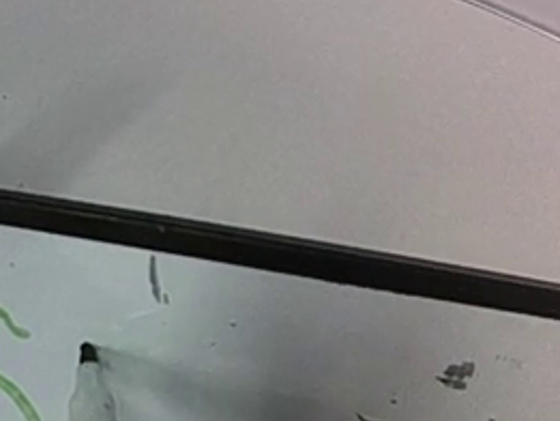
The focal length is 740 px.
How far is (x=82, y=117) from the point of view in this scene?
427mm

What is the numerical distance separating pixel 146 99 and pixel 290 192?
10.9 centimetres

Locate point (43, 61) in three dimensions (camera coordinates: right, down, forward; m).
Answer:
(-0.151, -0.099, 0.457)

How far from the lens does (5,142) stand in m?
0.41

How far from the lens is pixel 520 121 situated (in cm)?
47.6

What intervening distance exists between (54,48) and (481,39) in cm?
30.6

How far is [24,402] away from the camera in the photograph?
13.6 cm

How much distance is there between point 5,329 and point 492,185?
1.160 feet

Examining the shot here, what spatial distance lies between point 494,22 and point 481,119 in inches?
4.74

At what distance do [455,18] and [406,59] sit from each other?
76 mm

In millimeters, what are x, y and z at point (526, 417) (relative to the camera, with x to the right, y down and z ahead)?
(51, 40, 140)

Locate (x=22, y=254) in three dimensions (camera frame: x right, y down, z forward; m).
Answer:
(-0.046, 0.008, 0.127)

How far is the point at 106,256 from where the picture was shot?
5.02 inches

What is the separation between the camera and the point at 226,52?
1.578 feet

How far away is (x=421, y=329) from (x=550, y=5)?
20.35 inches

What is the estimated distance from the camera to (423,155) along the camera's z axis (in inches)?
17.41

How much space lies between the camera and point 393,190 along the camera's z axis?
42.1 cm

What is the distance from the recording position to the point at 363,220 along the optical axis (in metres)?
0.40
